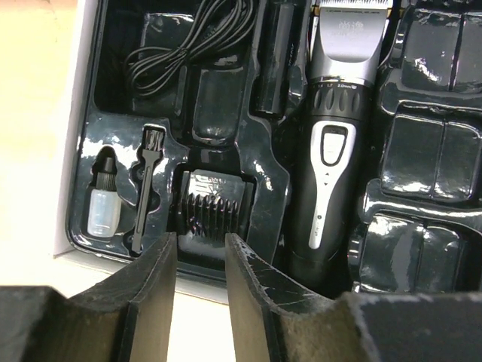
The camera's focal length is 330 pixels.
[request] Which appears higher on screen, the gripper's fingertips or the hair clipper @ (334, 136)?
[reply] the hair clipper @ (334, 136)
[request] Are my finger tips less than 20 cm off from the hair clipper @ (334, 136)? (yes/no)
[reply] yes
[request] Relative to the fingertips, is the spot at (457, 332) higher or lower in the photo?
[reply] lower
